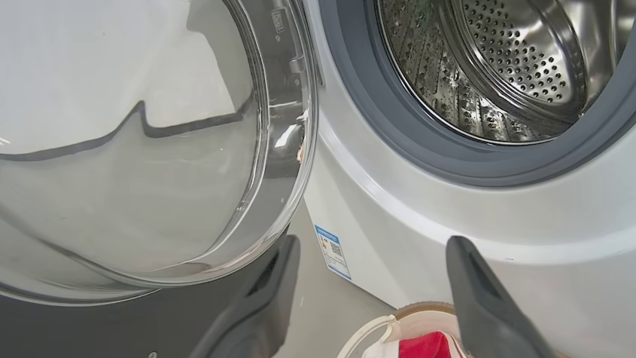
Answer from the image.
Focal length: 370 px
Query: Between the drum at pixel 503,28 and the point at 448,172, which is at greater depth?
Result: the drum at pixel 503,28
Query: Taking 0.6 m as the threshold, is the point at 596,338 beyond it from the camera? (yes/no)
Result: No.
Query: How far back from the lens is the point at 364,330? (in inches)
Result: About 17.3 in from the camera.
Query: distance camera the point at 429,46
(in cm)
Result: About 63.0 cm from the camera.
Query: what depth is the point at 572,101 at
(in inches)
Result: 23.4 in from the camera.
